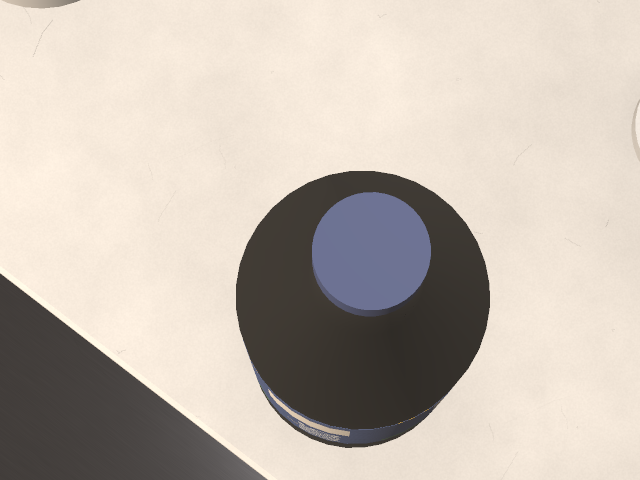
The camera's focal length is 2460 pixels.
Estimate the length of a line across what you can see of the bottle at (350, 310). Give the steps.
True size: about 7.5 cm
Edge pixels: (247, 349), (484, 261)
Size in the image = sqrt((484 - 247)^2 + (349 - 261)^2) = 253 px
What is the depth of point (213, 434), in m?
0.915
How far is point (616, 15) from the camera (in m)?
0.934
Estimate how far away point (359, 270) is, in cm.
61.9
